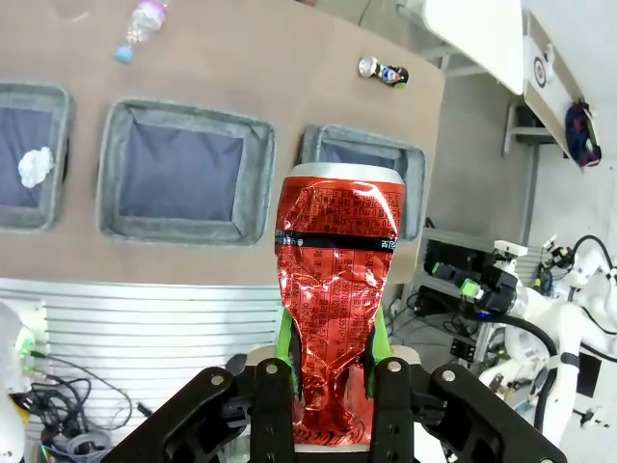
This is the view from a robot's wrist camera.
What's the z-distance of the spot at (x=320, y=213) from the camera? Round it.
Approximately 12 centimeters.
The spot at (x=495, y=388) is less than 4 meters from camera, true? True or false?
true
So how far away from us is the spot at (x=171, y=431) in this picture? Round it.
The camera is 8 centimeters from the spot at (x=171, y=431).
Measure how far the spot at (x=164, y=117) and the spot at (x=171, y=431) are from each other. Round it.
56 centimeters
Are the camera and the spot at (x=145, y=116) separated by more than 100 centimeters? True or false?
false
